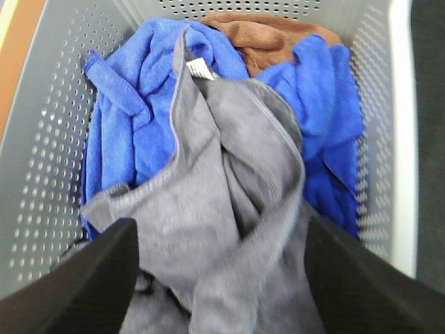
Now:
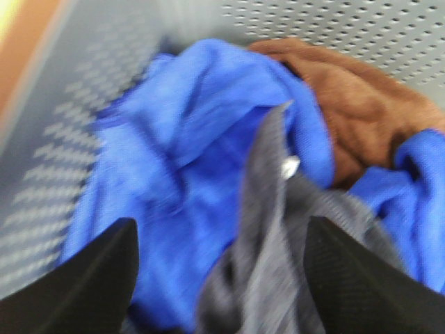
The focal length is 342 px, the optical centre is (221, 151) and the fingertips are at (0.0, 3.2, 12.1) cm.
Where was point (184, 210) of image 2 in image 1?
[153, 118]
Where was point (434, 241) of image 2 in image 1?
[310, 91]
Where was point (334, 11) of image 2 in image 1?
out of view
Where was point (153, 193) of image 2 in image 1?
[130, 108]
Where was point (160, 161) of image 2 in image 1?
[127, 86]
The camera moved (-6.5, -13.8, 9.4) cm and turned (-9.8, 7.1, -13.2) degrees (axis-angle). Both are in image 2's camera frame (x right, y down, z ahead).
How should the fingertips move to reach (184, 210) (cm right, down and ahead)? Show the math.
Same point in image 1: (153, 118)
Lens distortion: small
With the camera's turn undone = (153, 118) rotated by (9.8, -7.1, 13.2) degrees = (122, 35)
Disparity in y = 35 − 210 = -175 px
Pixels from centre = 35 − 151 = -116 px
Depth = (focal length × move down − pixels from centre × move ahead) / disparity = (342 × (-13.8) − (-116) × 9.4) / (-175) = (-4719.6 − (-1090.4)) / (-175) = -3629.2 / (-175) = 20.7 cm
Right of the camera = (x − centre x) × depth / focal length = (184 − 221) × 20.7 / 342 = -2.2 cm
Down from the camera = (y − centre y) × depth / focal length = (210 − 151) × 20.7 / 342 = 3.6 cm
From the fingertips = (right, down, depth) − fingertips = (-2.2, 3.6, 20.7) − (0.0, 3.2, 12.1) = (-2.2, 0.4, 8.6) cm
Is that point where the fingertips would close? no
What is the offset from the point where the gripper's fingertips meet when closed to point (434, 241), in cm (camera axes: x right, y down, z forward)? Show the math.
Same point in image 1: (310, 91)
Lens distortion: small
With the camera's turn undone = (310, 91) rotated by (9.8, -7.1, 13.2) degrees = (287, 49)
Disparity in y = 49 − 241 = -192 px
Pixels from centre = 49 − 151 = -102 px
Depth = (focal length × move down − pixels from centre × move ahead) / disparity = (342 × (-13.8) − (-102) × 9.4) / (-192) = (-4719.6 − (-958.8)) / (-192) = -3760.8 / (-192) = 19.6 cm
Right of the camera = (x − centre x) × depth / focal length = (434 − 221) × 19.6 / 342 = 12.2 cm
Down from the camera = (y − centre y) × depth / focal length = (241 − 151) × 19.6 / 342 = 5.2 cm
From the fingertips = (right, down, depth) − fingertips = (12.2, 5.2, 19.6) − (0.0, 3.2, 12.1) = (12.2, 2.0, 7.5) cm
Is that point where the fingertips would close? no
